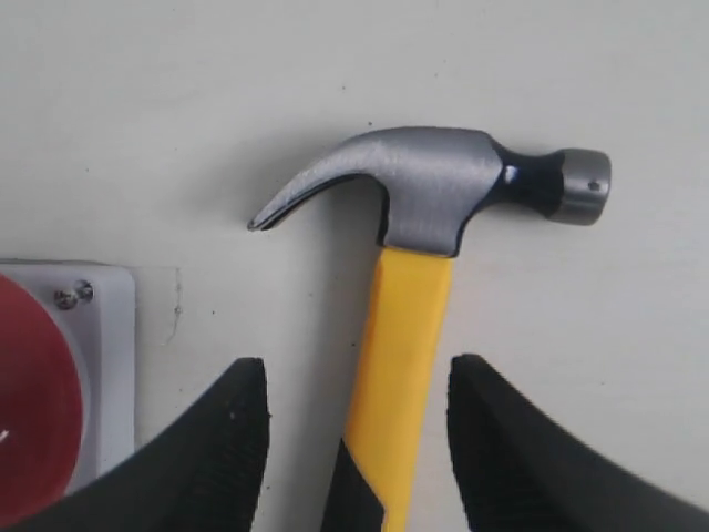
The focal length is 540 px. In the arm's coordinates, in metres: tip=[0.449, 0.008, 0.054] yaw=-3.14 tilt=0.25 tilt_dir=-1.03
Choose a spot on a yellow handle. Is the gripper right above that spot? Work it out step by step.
Yellow handle: pixel (404, 334)
Spot straight below the gripper: (377, 324)
Error right in the picture: about 0.009 m
Error up in the picture: about -0.002 m
Picture right, in the arm's axes = (cos(yaw), sin(yaw)) = (cos(-3.14), sin(-3.14)) = (-1.000, -0.002)
Picture up, in the arm's axes = (-sin(yaw), cos(yaw)) = (0.002, -1.000)
Move = error right * picture right + error up * picture up = 0.009 * (-1.000, -0.002) + (-0.002) * (0.002, -1.000) = (-0.009, 0.002) m
Target = tip + move = (0.449, 0.008) + (-0.009, 0.002) = (0.440, 0.010) m
Distance to move = sqrt((-0.009)^2 + 0.002^2) = 0.009 m
Lined up (within 0.02 m)? 0.009 < 0.02, so yes
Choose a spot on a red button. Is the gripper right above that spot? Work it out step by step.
Red button: pixel (33, 378)
Spot straight below the gripper: (377, 324)
Error right in the picture: about -0.102 m
Error up in the picture: about -0.015 m
Picture right, in the arm's axes = (cos(yaw), sin(yaw)) = (cos(-3.14), sin(-3.14)) = (-1.000, -0.002)
Picture up, in the arm's axes = (-sin(yaw), cos(yaw)) = (0.002, -1.000)
Move = error right * picture right + error up * picture up = -0.102 * (-1.000, -0.002) + (-0.015) * (0.002, -1.000) = (0.102, 0.015) m
Target = tip + move = (0.449, 0.008) + (0.102, 0.015) = (0.551, 0.023) m
Distance to move = sqrt(0.102^2 + 0.015^2) = 0.103 m
Lined up (within 0.02 m)? 0.103 >= 0.02, so no
